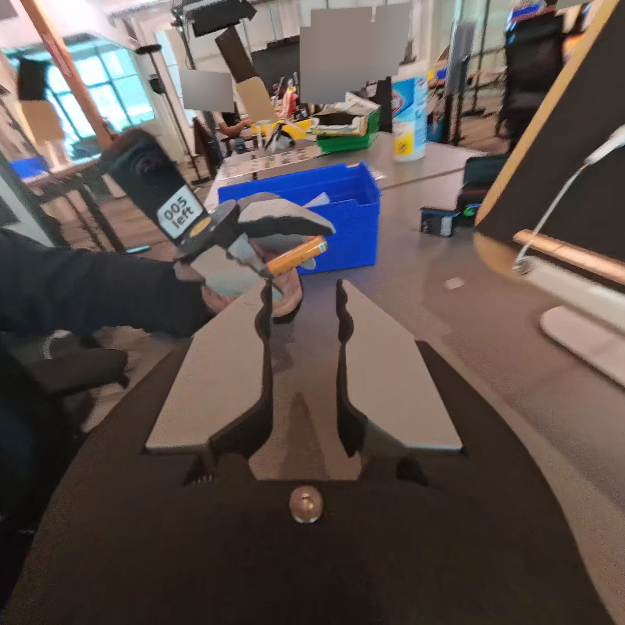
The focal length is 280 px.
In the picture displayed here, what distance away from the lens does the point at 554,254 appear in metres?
0.197

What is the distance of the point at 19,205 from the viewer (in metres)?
0.530

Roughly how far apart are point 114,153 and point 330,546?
0.255 meters

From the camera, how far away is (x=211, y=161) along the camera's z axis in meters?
3.593

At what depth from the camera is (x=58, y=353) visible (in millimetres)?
1089

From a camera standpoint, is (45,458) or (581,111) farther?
(45,458)

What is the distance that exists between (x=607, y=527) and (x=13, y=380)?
53.3 cm

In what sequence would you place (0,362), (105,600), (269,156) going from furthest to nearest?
(269,156)
(0,362)
(105,600)

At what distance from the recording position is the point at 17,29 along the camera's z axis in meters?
3.846

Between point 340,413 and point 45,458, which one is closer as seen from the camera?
point 340,413

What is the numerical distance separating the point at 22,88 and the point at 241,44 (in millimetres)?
1348

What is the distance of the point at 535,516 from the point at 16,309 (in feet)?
1.599

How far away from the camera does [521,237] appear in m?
0.217

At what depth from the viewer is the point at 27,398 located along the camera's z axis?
0.330m

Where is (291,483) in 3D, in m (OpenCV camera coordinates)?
(-0.004, 0.031, 0.053)

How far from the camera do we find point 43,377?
441 mm

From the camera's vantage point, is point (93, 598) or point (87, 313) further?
point (87, 313)

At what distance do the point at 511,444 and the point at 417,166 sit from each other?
33.08 inches

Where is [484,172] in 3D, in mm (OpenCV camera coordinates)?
(263, -216, 441)

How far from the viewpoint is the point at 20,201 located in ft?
1.731

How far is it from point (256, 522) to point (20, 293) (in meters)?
0.448

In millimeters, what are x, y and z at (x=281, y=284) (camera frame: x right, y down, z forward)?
(-29, -27, 261)

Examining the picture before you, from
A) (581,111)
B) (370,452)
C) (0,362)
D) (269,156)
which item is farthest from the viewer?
(269,156)
